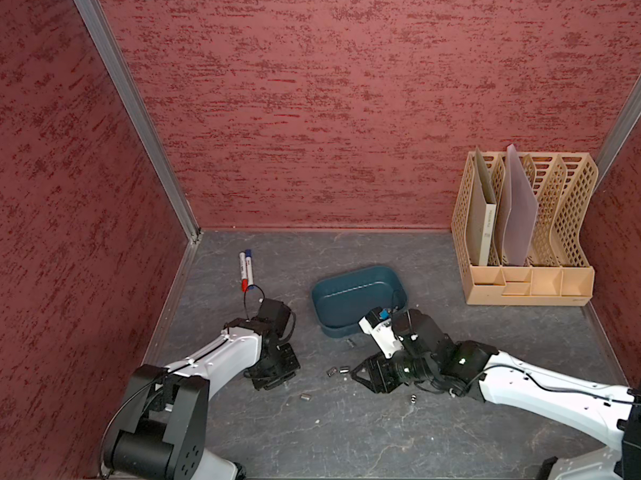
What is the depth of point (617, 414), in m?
0.446
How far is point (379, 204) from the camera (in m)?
1.189
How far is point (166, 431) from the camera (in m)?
0.447
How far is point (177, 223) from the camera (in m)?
1.200
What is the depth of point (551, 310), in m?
1.058
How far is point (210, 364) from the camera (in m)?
0.526
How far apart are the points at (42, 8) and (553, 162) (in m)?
1.165
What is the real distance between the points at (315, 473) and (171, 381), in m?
0.439
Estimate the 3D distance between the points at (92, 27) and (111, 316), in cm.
60.5
